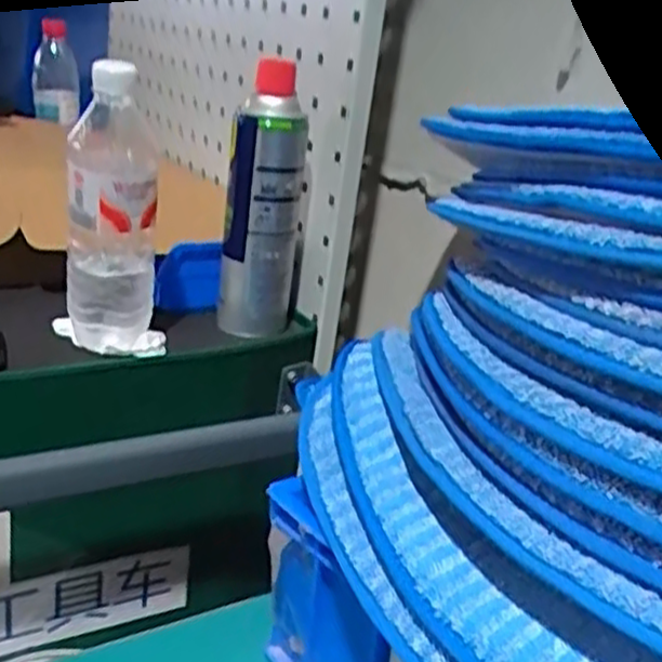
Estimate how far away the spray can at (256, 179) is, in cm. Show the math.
Edge pixels: (277, 56), (252, 337)
Real size ≈ 24.9 cm
Apparent size = √((277 − 252)² + (337 − 56)²) = 282 px
Focal length ≈ 810 px
Distance = focal length × real size ÷ apparent size = 810 × 24.9 ÷ 282 = 71.5 cm
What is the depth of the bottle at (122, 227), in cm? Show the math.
Edge pixels: (105, 59), (116, 355)
Real size ≈ 23.4 cm
Apparent size = √((116 − 105)² + (355 − 59)²) = 296 px
Distance = focal length × real size ÷ apparent size = 810 × 23.4 ÷ 296 = 64.0 cm
